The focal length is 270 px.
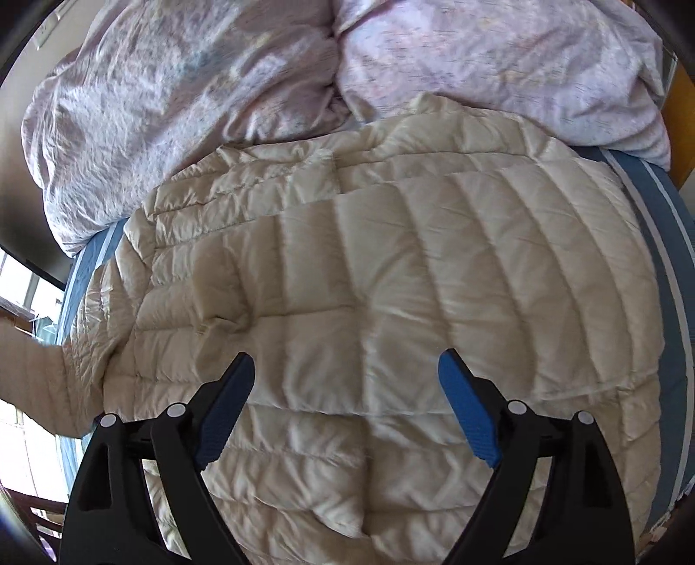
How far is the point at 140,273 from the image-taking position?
27.1 cm

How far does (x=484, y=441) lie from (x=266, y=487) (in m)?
0.17

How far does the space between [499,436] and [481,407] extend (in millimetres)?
13

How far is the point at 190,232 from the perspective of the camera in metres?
0.27

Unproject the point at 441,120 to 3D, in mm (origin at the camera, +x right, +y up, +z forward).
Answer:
(98, 167, 226)

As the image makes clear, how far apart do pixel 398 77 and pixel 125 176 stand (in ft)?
1.63

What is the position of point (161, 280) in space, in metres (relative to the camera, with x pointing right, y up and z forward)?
(-0.219, 0.003, 0.266)

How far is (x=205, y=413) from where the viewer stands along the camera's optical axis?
0.07 m

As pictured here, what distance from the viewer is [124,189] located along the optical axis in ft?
1.22

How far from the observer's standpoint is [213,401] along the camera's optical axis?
2.96 inches

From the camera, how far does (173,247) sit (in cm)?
27.0

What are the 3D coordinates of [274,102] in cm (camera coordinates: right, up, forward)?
(-8.3, 21.0, 25.3)

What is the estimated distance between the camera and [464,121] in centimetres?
22.3

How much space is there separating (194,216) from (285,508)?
0.31 m

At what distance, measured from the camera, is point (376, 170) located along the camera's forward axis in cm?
23.8

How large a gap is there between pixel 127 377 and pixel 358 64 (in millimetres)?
453

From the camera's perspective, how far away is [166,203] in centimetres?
28.2
